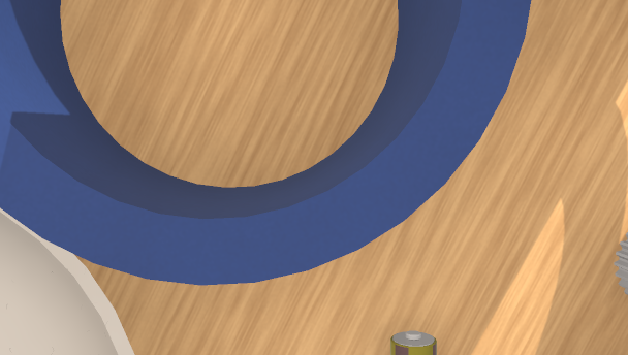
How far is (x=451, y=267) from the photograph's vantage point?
0.478ft

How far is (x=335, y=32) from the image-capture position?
0.457 ft

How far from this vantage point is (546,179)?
5.73 inches

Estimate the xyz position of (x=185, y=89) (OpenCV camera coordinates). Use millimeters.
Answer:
(-29, -20, 138)

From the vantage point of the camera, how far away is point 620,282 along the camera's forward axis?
14.9cm

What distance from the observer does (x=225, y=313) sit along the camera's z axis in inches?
5.62

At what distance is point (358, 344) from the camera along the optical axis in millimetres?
146

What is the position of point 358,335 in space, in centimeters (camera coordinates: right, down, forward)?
(1.1, 3.8, 14.6)

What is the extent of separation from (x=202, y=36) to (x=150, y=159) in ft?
0.100

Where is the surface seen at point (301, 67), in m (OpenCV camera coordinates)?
(-0.003, -0.025, 0.139)

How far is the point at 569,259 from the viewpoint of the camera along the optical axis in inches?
5.81

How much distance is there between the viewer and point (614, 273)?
149mm

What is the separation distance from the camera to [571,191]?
14.6 cm
